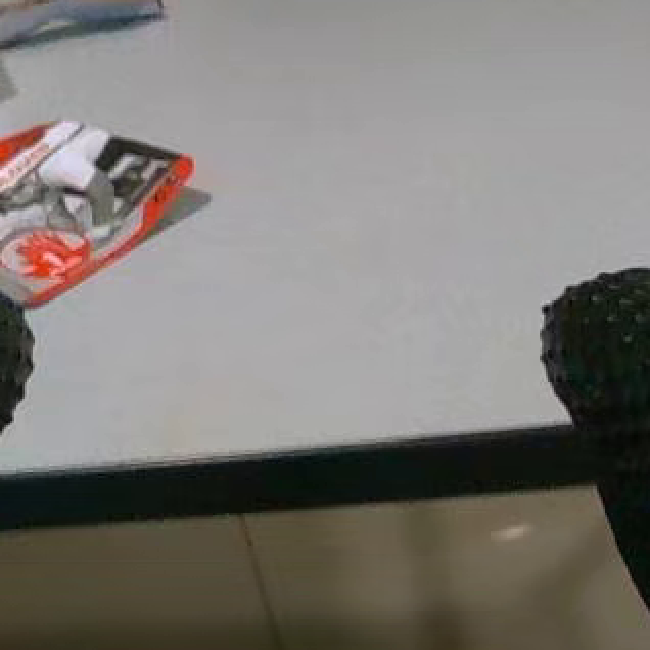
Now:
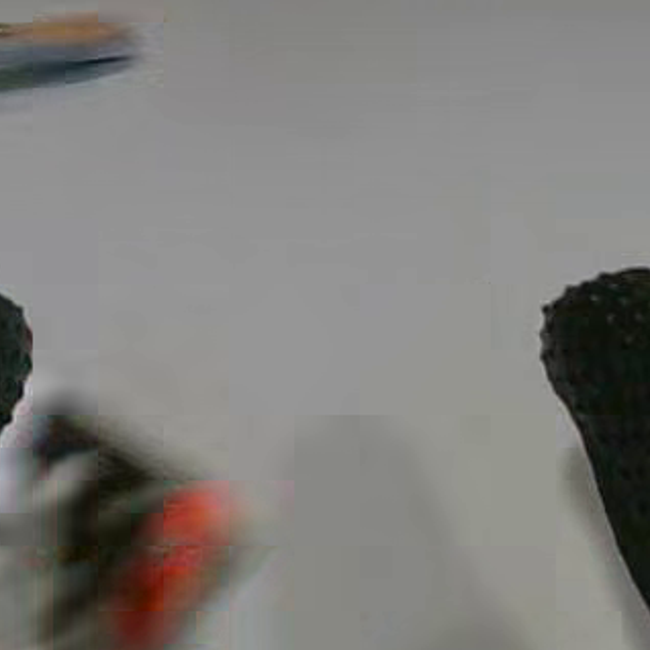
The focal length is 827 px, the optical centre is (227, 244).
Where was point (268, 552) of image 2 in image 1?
[221, 207]
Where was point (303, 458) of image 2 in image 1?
[244, 176]
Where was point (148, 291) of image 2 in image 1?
[165, 122]
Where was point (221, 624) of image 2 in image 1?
[194, 229]
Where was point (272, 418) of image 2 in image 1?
[230, 163]
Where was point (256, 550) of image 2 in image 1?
[214, 207]
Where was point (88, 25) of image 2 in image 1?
out of view
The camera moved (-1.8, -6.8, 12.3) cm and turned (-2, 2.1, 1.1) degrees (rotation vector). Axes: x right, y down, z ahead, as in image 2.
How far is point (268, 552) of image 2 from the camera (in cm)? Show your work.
Same point in image 1: (221, 207)
Lens distortion: small
With the camera's turn undone = (221, 207) rotated by (2, -2.1, -1.1) degrees = (190, 178)
Disparity in y = 178 - 552 = -374 px
Pixels from centre = 178 - 244 = -66 px
Depth = (focal length * move down - pixels from centre * move ahead) / disparity = (827 * (-6.8) - (-66) * 12.3) / (-374) = (-5623.6 - (-811.8)) / (-374) = -4811.8 / (-374) = 12.9 cm
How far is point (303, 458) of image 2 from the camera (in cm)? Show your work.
Same point in image 1: (244, 176)
Lens distortion: small
With the camera's turn undone = (244, 176) rotated by (2, -2.1, -1.1) degrees = (212, 147)
Disparity in y = 147 - 458 = -311 px
Pixels from centre = 147 - 244 = -97 px
Depth = (focal length * move down - pixels from centre * move ahead) / disparity = (827 * (-6.8) - (-97) * 12.3) / (-311) = (-5623.6 - (-1193.1)) / (-311) = -4430.5 / (-311) = 14.2 cm
